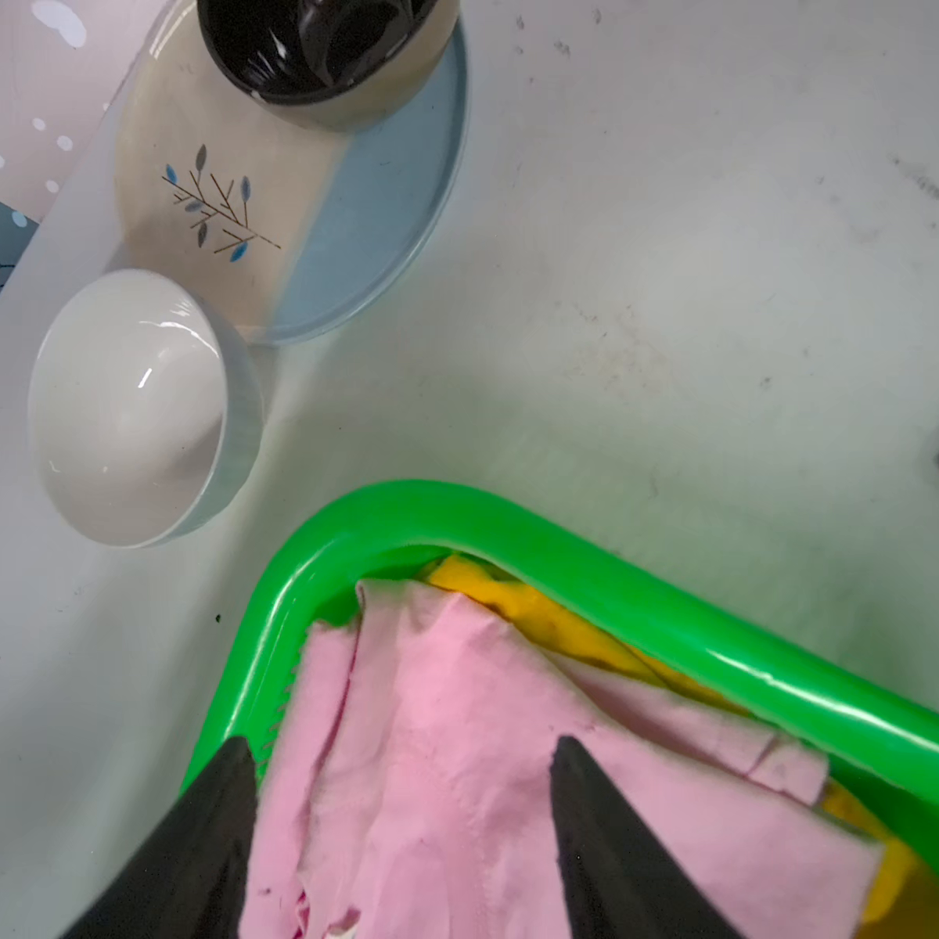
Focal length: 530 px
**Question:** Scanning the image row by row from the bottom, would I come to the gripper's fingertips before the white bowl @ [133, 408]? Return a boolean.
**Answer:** true

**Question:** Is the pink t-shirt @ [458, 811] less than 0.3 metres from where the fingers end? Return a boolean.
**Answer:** true

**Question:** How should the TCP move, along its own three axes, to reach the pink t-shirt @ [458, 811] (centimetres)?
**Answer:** 2.2 centimetres right, then 11.4 centimetres down, then 6.3 centimetres forward

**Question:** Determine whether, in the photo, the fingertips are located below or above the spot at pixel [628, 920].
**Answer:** above

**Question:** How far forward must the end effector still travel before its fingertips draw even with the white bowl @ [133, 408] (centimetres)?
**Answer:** 21.1 centimetres

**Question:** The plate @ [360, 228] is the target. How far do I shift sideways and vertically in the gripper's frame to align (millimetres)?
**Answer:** 22 millimetres left, then 69 millimetres up

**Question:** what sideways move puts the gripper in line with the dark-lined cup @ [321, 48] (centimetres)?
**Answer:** 3.9 centimetres left

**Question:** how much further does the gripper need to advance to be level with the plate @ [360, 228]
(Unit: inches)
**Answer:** 8.9 inches

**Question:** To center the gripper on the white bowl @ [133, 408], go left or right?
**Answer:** left

